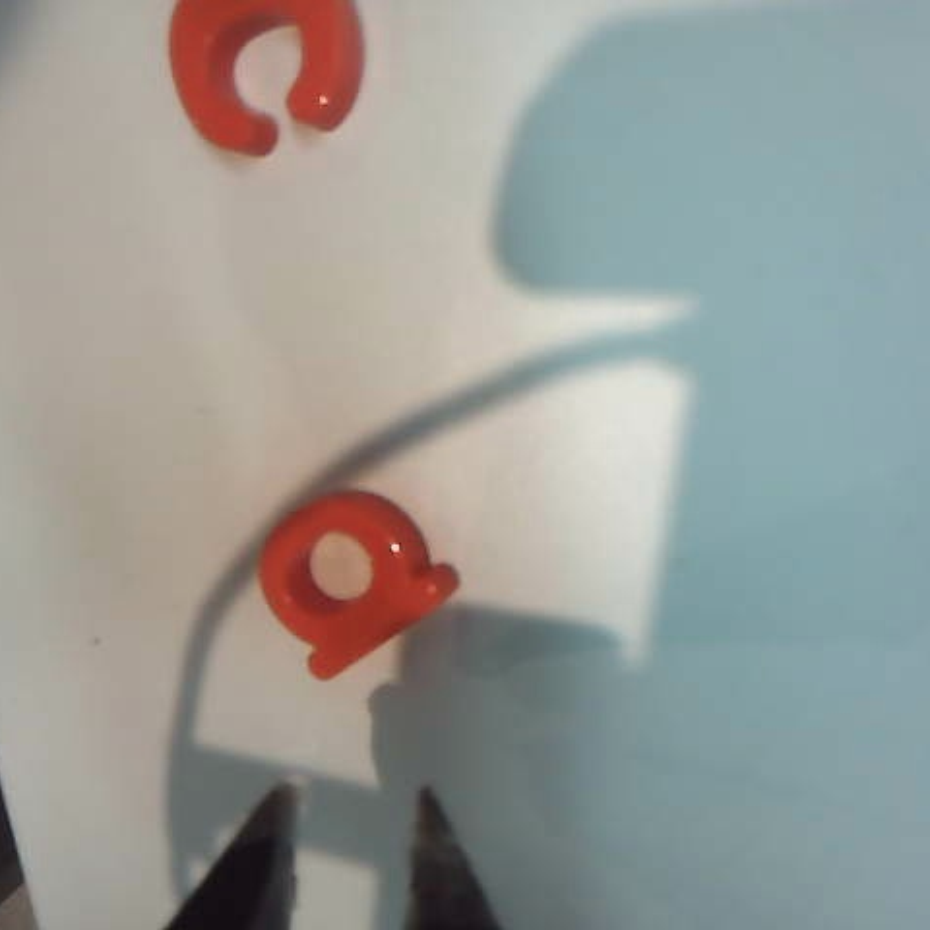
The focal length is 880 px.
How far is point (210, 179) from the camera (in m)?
0.116
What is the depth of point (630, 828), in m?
0.110
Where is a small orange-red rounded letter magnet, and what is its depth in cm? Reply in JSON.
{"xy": [409, 589], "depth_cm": 11.2}
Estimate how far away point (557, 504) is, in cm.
10.6
